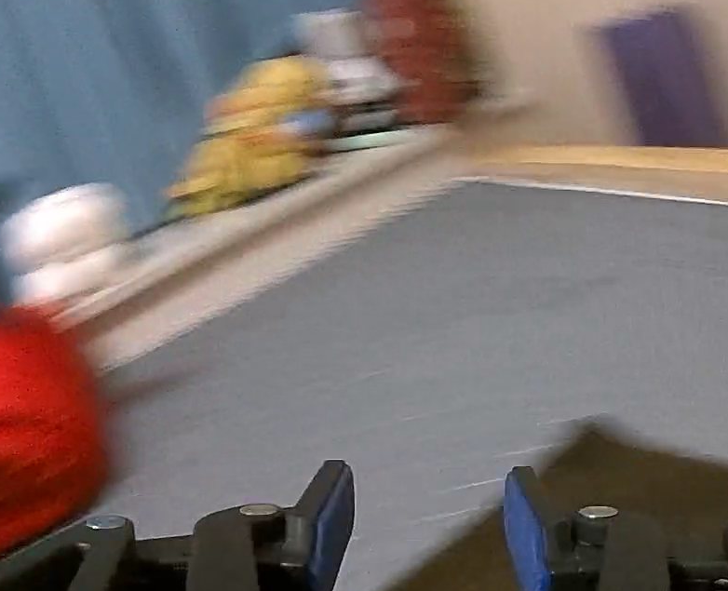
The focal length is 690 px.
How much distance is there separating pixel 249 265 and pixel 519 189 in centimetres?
53.7

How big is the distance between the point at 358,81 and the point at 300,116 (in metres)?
0.16

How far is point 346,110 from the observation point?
60.42 inches

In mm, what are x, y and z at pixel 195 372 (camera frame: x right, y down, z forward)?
(-268, 120, 1074)

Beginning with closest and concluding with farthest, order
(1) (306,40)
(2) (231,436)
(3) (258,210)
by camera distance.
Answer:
(2) (231,436)
(3) (258,210)
(1) (306,40)

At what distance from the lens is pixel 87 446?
2.664ft

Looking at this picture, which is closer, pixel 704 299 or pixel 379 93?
pixel 704 299

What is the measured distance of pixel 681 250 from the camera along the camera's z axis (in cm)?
71.8

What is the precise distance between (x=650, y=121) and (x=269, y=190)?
77.7 cm

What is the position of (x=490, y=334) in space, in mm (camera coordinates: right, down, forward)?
(137, 42, 746)

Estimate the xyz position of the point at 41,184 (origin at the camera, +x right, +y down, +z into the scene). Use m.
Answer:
(-0.909, -0.313, 1.789)

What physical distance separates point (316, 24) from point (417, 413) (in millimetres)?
1356

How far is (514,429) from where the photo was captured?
553 millimetres

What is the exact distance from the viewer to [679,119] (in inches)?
43.62

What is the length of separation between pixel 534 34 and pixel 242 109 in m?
0.67

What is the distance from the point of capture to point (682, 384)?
0.50 meters

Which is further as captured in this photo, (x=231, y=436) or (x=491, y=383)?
(x=231, y=436)

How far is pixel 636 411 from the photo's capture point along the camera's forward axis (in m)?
0.49

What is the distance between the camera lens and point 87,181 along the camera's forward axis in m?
1.82

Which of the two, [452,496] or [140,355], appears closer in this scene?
[452,496]

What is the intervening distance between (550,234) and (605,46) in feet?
1.57

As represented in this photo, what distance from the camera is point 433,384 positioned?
69.6 cm

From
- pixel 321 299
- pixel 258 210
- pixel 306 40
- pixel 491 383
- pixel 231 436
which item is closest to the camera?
pixel 491 383
